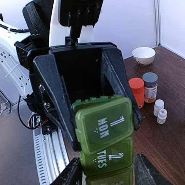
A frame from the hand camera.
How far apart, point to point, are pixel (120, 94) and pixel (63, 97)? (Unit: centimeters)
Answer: Roughly 4.3 centimetres.
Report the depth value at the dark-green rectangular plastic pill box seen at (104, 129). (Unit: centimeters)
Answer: Roughly 7.3 centimetres.
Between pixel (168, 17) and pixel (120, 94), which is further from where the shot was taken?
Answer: Pixel (168, 17).
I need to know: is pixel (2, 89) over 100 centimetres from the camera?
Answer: No.
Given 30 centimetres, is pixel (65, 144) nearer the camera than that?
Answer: No.
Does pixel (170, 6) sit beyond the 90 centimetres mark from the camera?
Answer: No.
